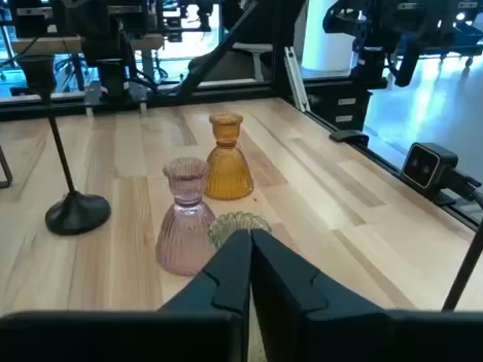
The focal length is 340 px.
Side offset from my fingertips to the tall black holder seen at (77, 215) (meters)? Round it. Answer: 0.17 meters to the left
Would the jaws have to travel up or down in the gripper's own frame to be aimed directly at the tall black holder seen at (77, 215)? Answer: down
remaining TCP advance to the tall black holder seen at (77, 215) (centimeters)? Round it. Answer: 24 centimeters
